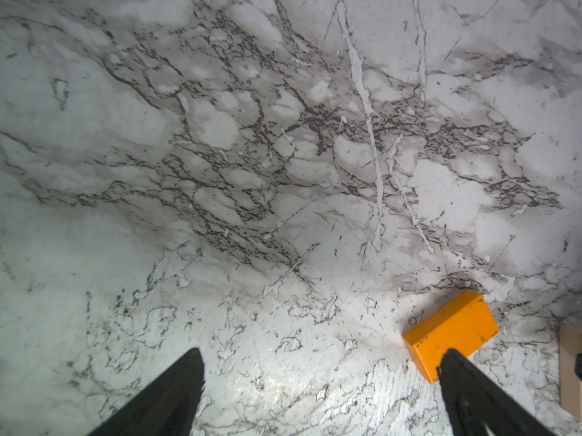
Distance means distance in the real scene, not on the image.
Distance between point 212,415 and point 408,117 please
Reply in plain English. Measured in 3D, the distance from point 212,415 to point 408,117 is 21.7 centimeters.
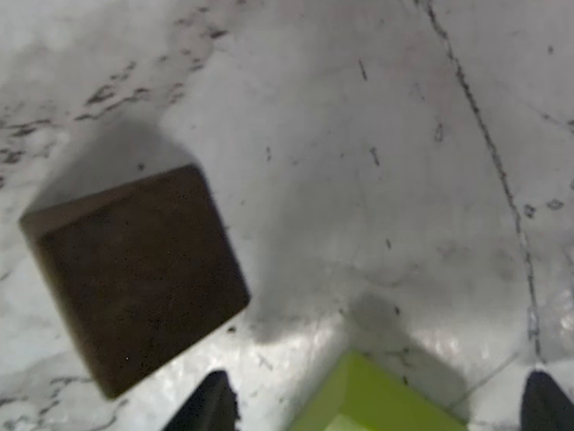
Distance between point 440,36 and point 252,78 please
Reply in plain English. Measured in 3D, the distance from point 440,36 to point 252,78 is 3.4 centimeters.
